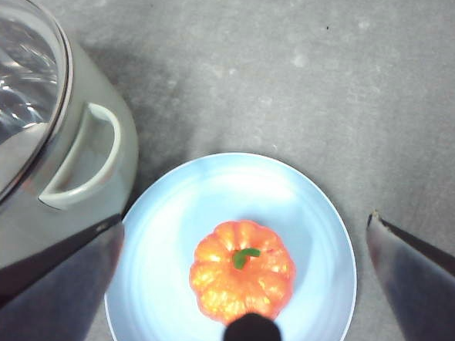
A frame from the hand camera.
Tell me how to nudge the arm so it's aiming right at the pumpkin @ [243, 268]. -> Adjust 0.1 inches to the left and 3.5 inches down.
Where is the plate @ [212, 190] left-right relative to the gripper fingers, and how far? -> 1.2 inches to the left to line up with the plate @ [212, 190].
Where is the lid @ [30, 65] left-right relative to the gripper fingers, and how far? -> Around 7.5 inches to the left.
